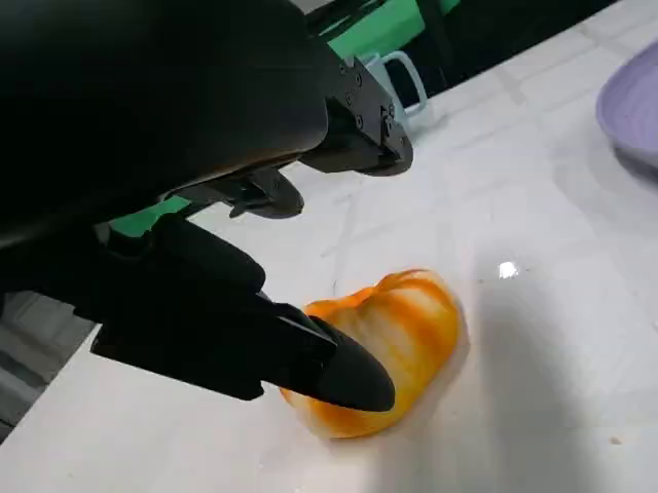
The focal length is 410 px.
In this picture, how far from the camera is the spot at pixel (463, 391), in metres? 0.190
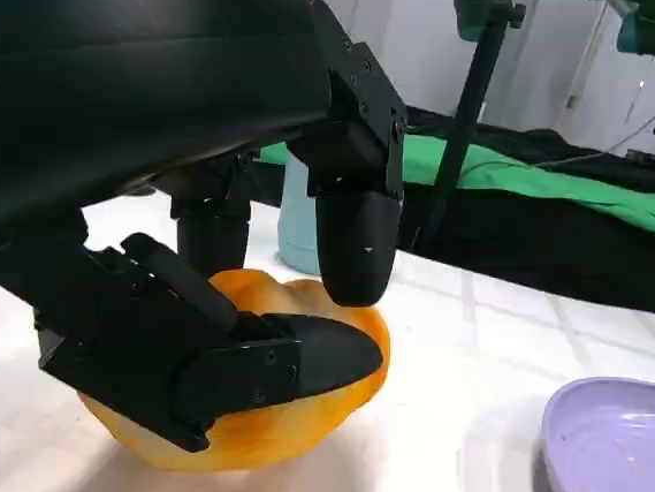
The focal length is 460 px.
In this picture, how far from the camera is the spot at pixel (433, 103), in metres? 1.799
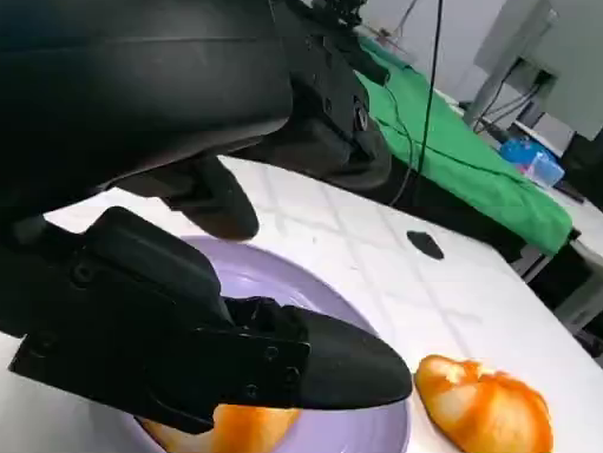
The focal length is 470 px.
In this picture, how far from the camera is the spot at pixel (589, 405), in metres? 0.469
